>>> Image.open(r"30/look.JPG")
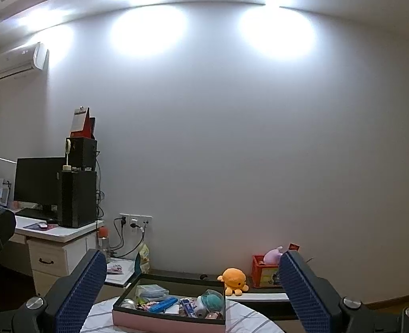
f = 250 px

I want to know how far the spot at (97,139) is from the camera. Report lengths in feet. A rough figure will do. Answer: 6
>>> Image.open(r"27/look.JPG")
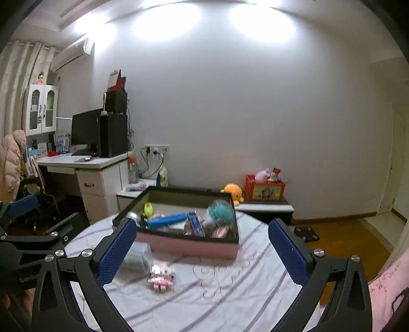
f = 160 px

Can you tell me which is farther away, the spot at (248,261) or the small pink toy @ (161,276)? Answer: spot at (248,261)
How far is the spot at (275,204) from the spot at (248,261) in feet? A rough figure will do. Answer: 3
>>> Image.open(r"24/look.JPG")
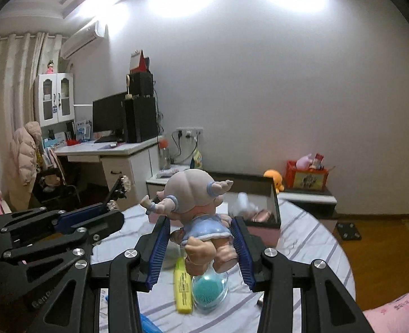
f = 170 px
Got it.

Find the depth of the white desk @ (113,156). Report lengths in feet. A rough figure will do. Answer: 4
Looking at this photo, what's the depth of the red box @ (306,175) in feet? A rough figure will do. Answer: 4
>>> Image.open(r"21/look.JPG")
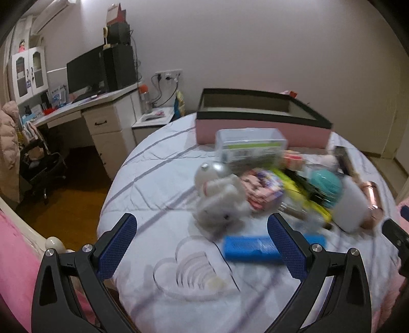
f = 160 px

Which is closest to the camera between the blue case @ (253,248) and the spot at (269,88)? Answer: blue case @ (253,248)
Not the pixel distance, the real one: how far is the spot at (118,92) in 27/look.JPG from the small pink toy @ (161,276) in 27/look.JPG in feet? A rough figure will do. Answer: 5
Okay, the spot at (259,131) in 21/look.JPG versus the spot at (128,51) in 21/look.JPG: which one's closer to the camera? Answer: spot at (259,131) in 21/look.JPG
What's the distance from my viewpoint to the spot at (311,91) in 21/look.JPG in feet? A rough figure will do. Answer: 4
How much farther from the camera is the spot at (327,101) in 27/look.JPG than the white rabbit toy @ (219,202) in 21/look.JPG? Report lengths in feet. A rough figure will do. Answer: 3
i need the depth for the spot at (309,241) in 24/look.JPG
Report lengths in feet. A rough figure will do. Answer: 1
